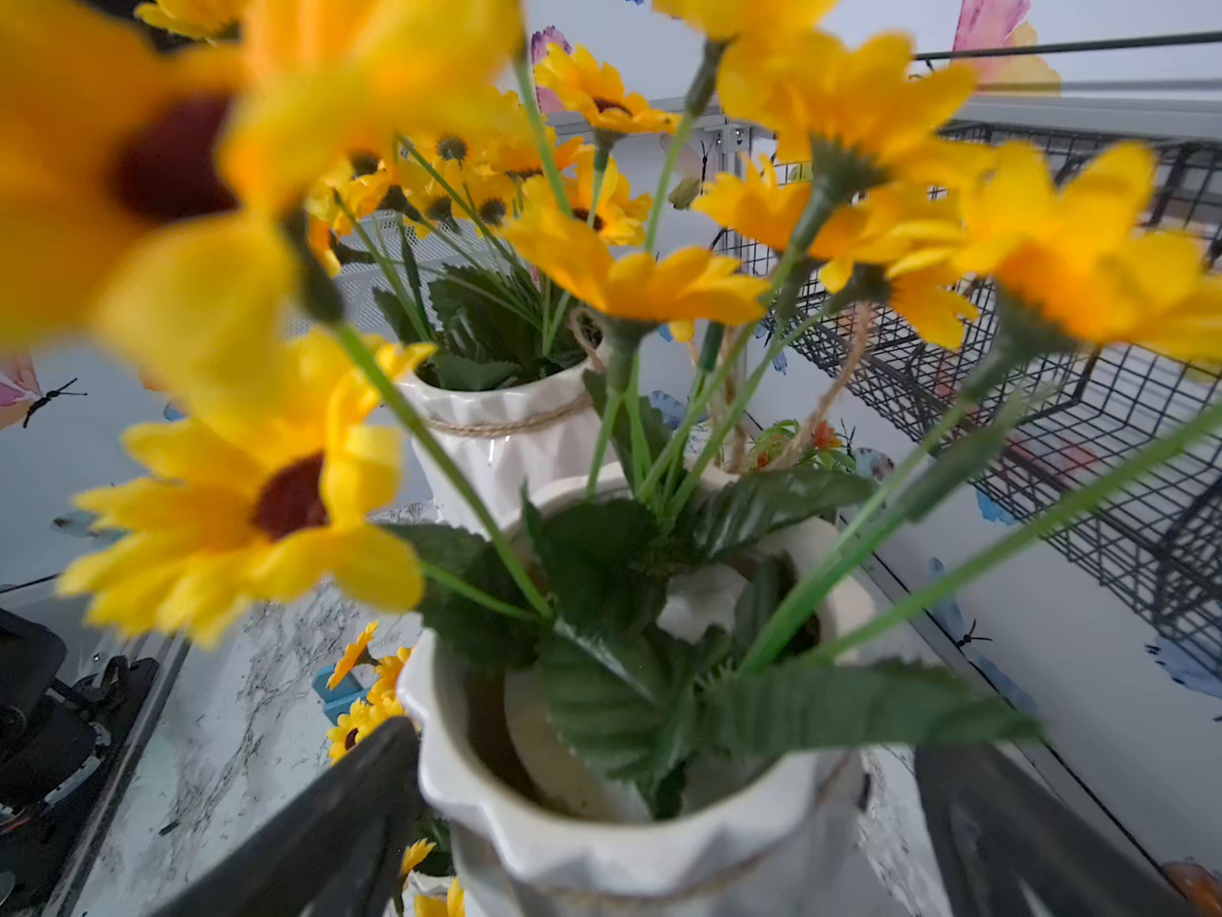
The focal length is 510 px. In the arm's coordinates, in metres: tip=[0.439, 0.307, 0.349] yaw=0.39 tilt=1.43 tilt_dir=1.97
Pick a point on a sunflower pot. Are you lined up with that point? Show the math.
Sunflower pot: at (756, 851)
Spot straight below the gripper: below the picture
Error right in the picture ≈ 0.015 m
Error up in the picture ≈ -0.019 m (measured in the arm's xy plane; from this camera angle, the point appears above the landing spot)
Picture right, in the arm's axes = (cos(yaw), sin(yaw)) = (cos(0.39), sin(0.39)) = (0.925, 0.380)
Picture up, in the arm's axes = (-sin(yaw), cos(yaw)) = (-0.380, 0.925)
Move = error right * picture right + error up * picture up = 0.015 * (0.925, 0.380) + (-0.019) * (-0.380, 0.925) = (0.021, -0.012) m
New position = tip + move = (0.439, 0.307) + (0.021, -0.012) = (0.460, 0.295) m
Distance to move = sqrt(0.021^2 + (-0.012)^2) = 0.024 m
Lined up (within 0.02 m)? 0.024 >= 0.02, so no
